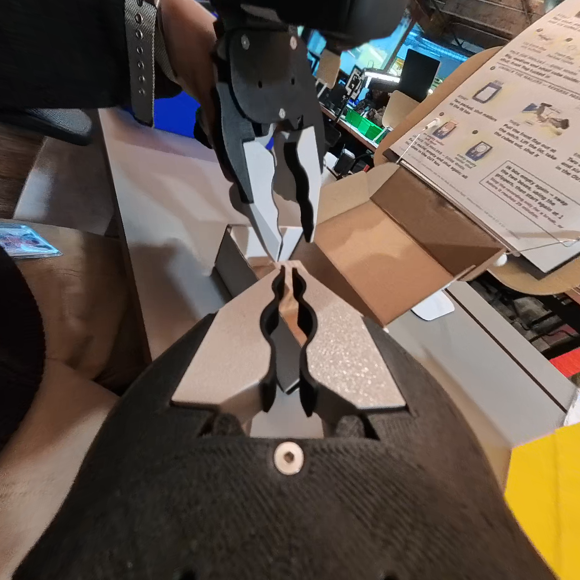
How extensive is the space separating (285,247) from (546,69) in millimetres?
427

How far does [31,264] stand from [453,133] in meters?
0.56

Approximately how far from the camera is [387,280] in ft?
0.87

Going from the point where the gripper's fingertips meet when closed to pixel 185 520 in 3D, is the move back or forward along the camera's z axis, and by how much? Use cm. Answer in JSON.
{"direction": "back", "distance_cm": 11.1}

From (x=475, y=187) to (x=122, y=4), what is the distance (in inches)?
16.07

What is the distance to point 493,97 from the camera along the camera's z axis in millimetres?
347

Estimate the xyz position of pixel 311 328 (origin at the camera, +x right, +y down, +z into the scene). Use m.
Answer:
(0.009, 0.016, 0.099)

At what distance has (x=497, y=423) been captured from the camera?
0.31 meters

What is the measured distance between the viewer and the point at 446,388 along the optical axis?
1.017 feet

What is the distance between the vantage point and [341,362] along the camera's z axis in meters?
0.08

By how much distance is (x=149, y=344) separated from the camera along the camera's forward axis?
180 millimetres

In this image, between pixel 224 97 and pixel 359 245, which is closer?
pixel 224 97

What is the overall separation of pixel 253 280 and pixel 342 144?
2.54m

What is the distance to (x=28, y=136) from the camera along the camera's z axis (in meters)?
1.29

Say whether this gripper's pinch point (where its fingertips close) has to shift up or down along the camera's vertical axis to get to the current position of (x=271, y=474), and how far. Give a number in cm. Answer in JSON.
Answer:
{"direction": "down", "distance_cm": 5.0}

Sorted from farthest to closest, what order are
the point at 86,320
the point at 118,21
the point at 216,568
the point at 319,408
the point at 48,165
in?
the point at 48,165 → the point at 86,320 → the point at 118,21 → the point at 319,408 → the point at 216,568

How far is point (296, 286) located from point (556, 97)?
45.9cm

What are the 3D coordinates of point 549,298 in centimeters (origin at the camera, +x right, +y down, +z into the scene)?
(145.2, 5.0, 136.2)

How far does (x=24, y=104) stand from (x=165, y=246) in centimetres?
15.7

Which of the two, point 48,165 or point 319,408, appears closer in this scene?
point 319,408

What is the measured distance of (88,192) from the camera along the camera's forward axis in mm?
686

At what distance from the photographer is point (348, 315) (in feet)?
0.31

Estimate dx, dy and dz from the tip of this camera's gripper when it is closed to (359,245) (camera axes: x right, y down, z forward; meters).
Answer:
(0.083, -0.038, 0.136)

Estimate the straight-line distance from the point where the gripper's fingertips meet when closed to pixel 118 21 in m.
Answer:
0.22

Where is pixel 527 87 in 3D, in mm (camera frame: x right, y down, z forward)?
(322, -275, 330)

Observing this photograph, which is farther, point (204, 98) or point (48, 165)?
point (48, 165)

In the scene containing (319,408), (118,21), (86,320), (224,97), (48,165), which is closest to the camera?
(319,408)
